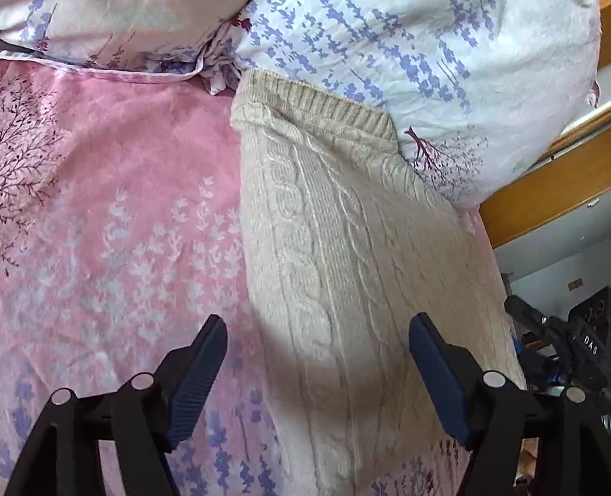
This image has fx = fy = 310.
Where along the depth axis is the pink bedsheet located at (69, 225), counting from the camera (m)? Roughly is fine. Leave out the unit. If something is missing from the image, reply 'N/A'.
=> 0.10
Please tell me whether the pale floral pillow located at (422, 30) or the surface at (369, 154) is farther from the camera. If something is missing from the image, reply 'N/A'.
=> surface at (369, 154)
